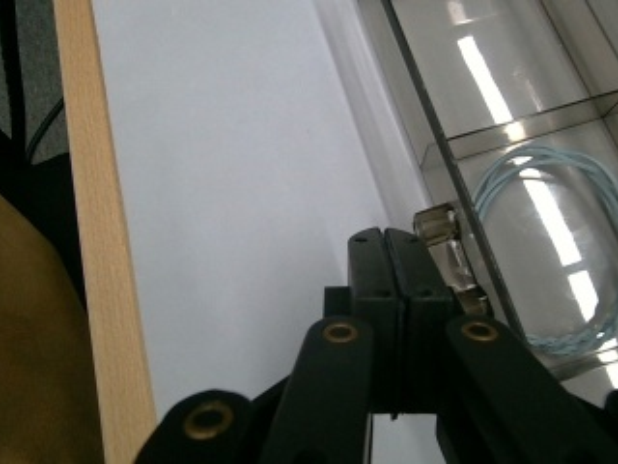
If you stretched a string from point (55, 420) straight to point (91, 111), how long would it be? about 12.6 centimetres
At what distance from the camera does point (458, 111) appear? about 14.4 centimetres
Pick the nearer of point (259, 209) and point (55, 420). point (259, 209)
